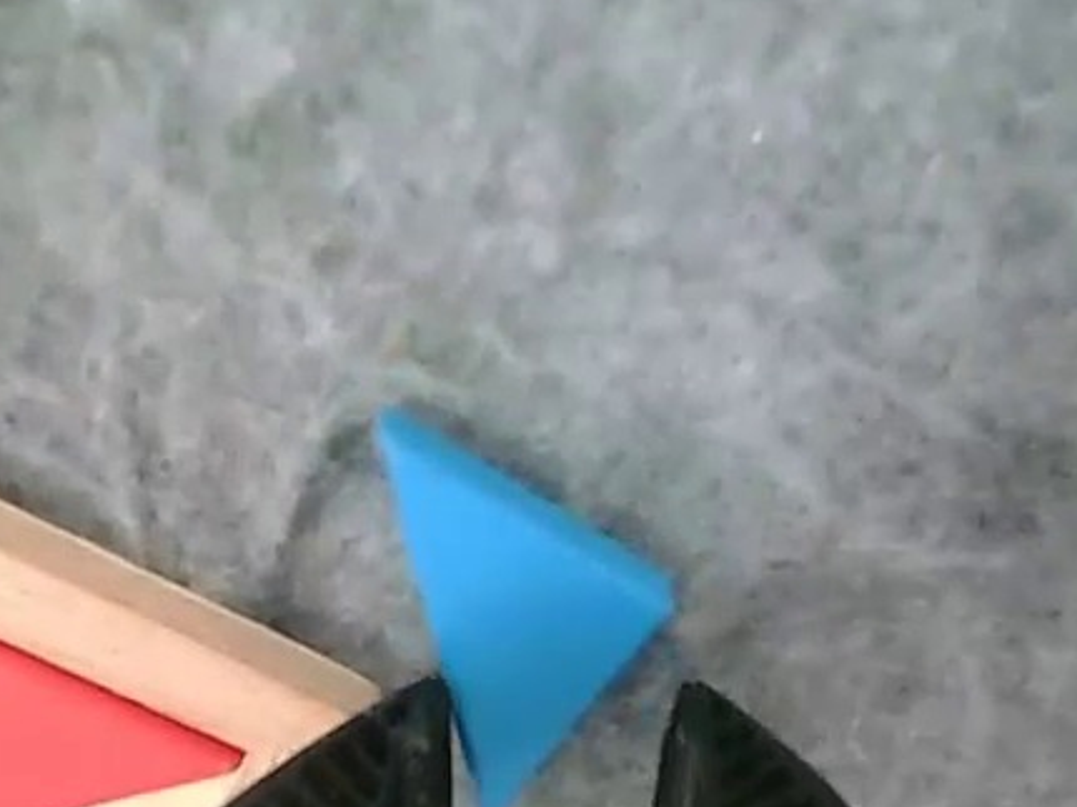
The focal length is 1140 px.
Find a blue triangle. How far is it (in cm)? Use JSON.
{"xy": [539, 602], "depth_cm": 12.0}
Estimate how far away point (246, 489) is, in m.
0.12
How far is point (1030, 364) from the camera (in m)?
0.12
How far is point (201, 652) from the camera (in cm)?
11.7
